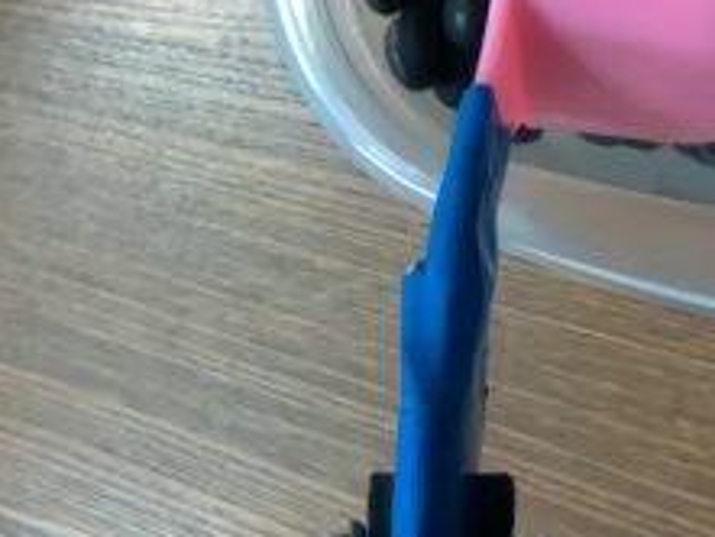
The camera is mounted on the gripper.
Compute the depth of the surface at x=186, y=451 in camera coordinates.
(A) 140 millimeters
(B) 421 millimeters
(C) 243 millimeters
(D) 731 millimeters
(C)

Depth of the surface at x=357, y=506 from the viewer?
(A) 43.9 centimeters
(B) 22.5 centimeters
(B)

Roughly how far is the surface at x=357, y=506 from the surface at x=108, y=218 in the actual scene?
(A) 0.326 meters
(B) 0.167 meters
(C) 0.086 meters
(C)

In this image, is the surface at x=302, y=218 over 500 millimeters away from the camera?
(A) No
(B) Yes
(A)

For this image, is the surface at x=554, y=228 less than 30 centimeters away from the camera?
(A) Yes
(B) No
(A)

